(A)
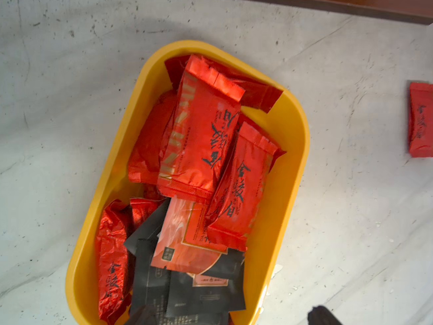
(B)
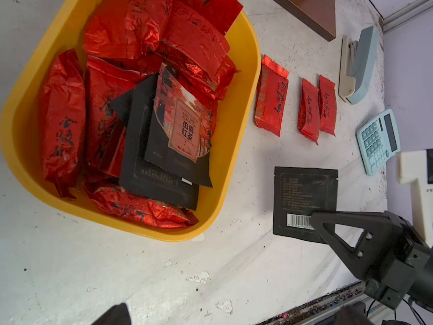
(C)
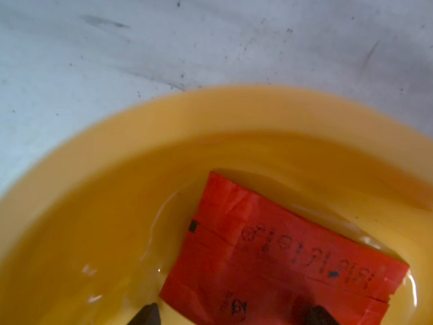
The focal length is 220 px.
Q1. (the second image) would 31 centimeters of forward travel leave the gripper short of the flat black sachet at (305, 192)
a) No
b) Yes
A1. a

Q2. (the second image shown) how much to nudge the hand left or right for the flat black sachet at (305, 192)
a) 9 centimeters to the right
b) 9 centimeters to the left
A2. a

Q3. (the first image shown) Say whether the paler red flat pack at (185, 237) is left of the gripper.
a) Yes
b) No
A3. a

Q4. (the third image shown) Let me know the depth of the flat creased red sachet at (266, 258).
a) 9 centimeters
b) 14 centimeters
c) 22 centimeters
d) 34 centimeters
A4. a

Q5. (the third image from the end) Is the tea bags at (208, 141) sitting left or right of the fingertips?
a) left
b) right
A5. a

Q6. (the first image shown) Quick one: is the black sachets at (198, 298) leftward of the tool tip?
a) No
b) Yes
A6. b

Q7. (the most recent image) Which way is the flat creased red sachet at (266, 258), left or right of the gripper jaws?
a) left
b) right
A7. b

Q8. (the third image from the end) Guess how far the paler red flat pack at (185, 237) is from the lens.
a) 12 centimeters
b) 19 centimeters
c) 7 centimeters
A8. b

